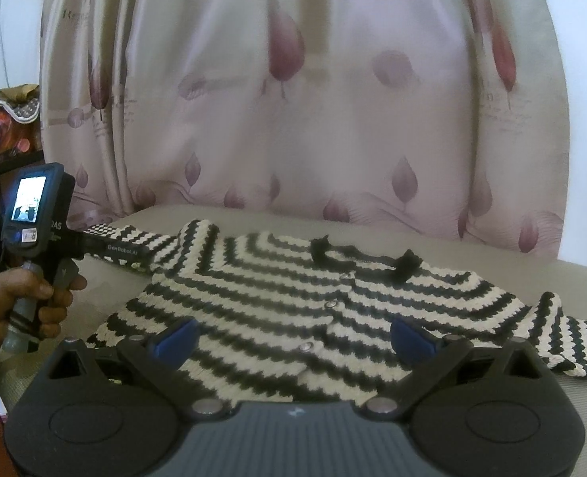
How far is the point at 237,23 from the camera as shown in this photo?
0.539m

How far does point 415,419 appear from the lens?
4.7cm

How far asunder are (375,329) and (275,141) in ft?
1.425

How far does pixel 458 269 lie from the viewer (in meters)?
0.437

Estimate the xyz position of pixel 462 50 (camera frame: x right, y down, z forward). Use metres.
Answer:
(0.319, -0.360, 0.410)

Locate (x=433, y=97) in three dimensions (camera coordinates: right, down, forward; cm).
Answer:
(26.6, -27.2, 47.5)

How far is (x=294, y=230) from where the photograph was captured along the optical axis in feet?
1.929

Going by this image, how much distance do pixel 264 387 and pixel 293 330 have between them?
0.265 ft

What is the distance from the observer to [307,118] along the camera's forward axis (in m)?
0.542

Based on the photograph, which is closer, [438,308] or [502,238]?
[438,308]

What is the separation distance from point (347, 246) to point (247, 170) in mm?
308

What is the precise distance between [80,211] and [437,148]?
3.802ft

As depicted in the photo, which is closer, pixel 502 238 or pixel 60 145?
pixel 502 238

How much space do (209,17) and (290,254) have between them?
0.599 metres

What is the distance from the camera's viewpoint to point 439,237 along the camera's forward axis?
1.875ft

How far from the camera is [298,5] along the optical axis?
0.437 metres

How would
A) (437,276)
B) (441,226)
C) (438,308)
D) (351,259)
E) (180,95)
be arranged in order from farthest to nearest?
(180,95) → (441,226) → (351,259) → (437,276) → (438,308)

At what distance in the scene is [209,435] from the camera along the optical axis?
0.045 meters

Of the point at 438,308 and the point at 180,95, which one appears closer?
the point at 438,308

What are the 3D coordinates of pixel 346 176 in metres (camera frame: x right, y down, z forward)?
(0.108, -0.128, 0.595)

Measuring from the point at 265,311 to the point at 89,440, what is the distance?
0.294 m

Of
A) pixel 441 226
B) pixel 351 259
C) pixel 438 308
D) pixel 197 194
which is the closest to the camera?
pixel 438 308

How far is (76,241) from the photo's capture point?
248 millimetres
